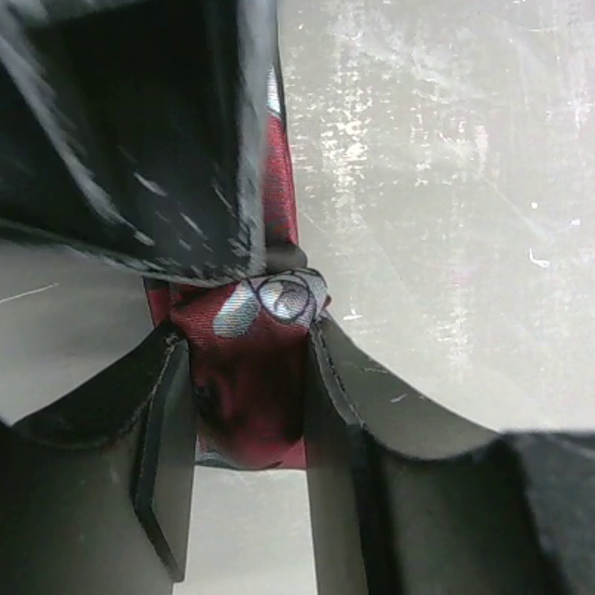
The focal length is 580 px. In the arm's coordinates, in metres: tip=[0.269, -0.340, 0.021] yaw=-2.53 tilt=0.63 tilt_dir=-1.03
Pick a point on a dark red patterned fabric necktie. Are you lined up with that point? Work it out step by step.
Dark red patterned fabric necktie: pixel (246, 327)
Where the gripper would land if it went straight down: (249, 315)
Error right in the image ≈ -0.002 m
Error up in the image ≈ 0.009 m (as if seen from straight overhead; perspective puts the point's pixel below the landing spot)
Image right, in the arm's axes = (cos(yaw), sin(yaw)) = (cos(-2.53), sin(-2.53)) = (-0.819, -0.574)
Image up, in the arm's axes = (-sin(yaw), cos(yaw)) = (0.574, -0.819)
Move = error right × image right + error up × image up = -0.002 × (-0.819, -0.574) + 0.009 × (0.574, -0.819) = (0.007, -0.006) m
Target = tip + move = (0.269, -0.340) + (0.007, -0.006) = (0.276, -0.346) m
Length of the move = √(0.007² + (-0.006)²) = 0.009 m
Lined up (within 0.02 m)? 0.009 < 0.02, so yes
